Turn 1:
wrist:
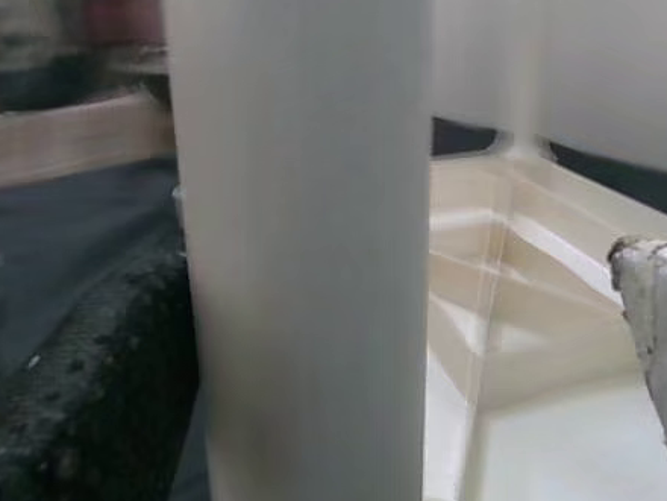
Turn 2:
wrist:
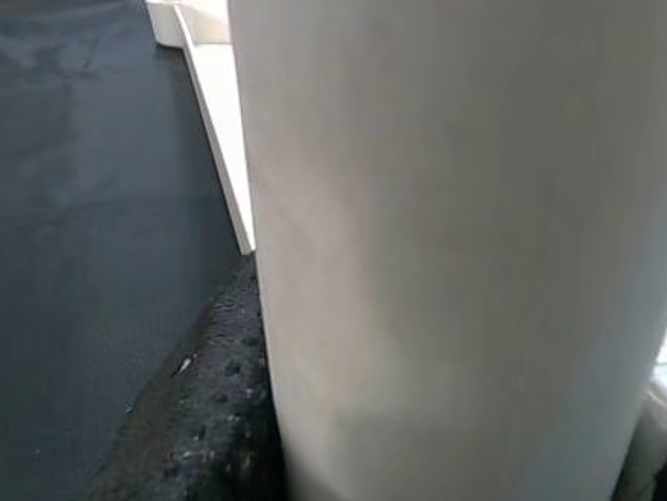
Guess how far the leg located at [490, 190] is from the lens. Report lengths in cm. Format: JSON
{"estimate_cm": 5.0}

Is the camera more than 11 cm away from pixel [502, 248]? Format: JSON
{"estimate": false}

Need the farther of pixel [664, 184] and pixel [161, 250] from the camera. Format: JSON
{"estimate": "pixel [161, 250]"}

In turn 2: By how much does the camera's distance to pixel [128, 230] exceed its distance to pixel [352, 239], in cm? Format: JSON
{"estimate_cm": 23.9}

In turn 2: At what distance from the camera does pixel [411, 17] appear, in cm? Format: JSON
{"estimate_cm": 4.4}

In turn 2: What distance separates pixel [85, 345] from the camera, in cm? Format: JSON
{"estimate_cm": 23.2}

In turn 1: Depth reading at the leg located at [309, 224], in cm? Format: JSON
{"estimate_cm": 7.4}

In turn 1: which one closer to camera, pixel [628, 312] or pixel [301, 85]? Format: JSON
{"estimate": "pixel [301, 85]"}

